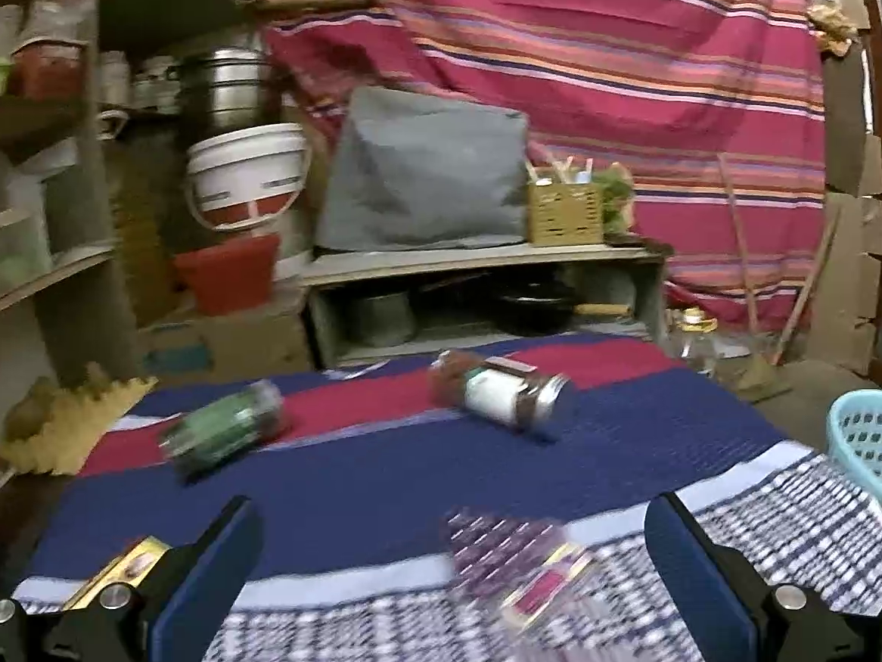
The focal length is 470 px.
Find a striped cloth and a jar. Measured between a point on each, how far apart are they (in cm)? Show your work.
Striped cloth: pixel (638, 18), depth ~ 97.8 cm
Jar: pixel (507, 390), depth ~ 41.2 cm
Difference in the image plane ~ 112.9 cm
Depth difference = 97.8 - 41.2 = 56.6 cm
Straight-line distance = sqrt(difference in the image plane**2 + depth difference**2) = sqrt(112.9**2 + 56.6**2) = 126.3 cm
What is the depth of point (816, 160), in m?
1.18
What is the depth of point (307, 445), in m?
0.44
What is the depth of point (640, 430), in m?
0.40
